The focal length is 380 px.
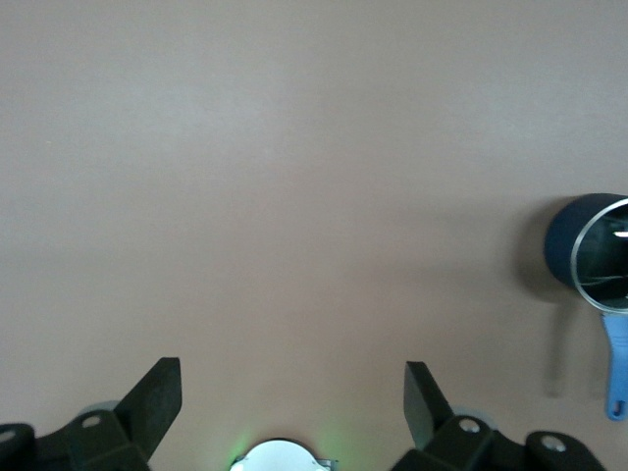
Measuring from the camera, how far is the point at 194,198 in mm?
616

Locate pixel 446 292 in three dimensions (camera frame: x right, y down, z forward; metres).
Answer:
(0.218, 0.089, 0.637)

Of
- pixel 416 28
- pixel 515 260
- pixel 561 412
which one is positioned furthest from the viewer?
pixel 561 412

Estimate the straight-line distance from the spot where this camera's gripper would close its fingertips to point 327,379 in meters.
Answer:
0.545

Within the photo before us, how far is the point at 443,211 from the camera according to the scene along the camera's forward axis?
0.610 m

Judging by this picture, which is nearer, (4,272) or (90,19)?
(90,19)

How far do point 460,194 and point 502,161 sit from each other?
8.1cm

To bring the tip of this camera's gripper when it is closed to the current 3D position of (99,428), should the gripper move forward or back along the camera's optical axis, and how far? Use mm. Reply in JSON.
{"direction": "back", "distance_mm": 63}

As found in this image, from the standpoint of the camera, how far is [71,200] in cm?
62.3

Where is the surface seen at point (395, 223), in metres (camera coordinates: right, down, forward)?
(0.127, -0.027, 0.616)

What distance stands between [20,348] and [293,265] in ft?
1.713

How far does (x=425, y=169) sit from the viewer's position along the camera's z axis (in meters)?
0.597

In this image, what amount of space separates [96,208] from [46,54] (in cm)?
24.2

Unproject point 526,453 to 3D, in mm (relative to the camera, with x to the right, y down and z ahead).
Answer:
(55, 56, 99)

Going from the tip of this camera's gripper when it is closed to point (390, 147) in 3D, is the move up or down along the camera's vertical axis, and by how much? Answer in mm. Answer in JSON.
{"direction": "up", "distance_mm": 206}

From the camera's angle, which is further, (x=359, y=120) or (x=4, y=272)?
(x=4, y=272)

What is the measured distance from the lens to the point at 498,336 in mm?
650

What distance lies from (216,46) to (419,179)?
1.215ft

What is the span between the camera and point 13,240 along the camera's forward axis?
0.640m

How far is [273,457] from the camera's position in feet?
2.275

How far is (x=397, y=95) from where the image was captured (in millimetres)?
576

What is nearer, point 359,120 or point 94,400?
point 359,120

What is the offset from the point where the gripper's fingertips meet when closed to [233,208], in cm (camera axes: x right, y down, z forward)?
(-12.6, -11.3, 45.4)

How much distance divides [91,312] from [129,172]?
259 millimetres

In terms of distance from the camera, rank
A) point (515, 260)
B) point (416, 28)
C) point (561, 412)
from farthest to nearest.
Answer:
1. point (561, 412)
2. point (515, 260)
3. point (416, 28)

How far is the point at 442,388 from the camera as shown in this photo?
67.3cm

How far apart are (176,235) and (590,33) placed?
701 millimetres
